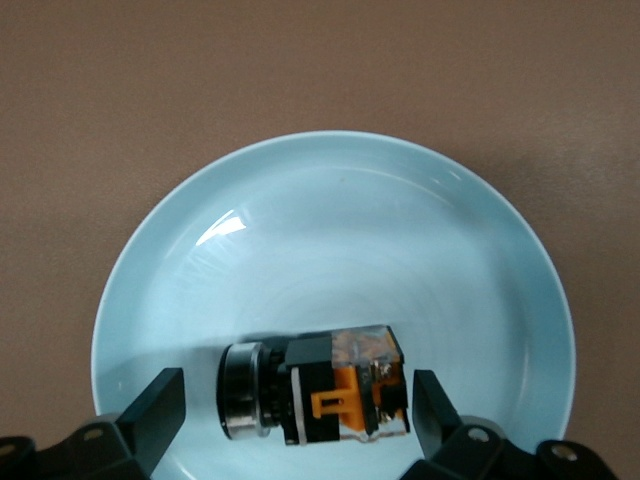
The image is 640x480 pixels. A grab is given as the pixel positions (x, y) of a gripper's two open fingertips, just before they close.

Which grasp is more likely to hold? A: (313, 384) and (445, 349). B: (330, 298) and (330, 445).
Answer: B

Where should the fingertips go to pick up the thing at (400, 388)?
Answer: [[310, 294], [346, 448]]

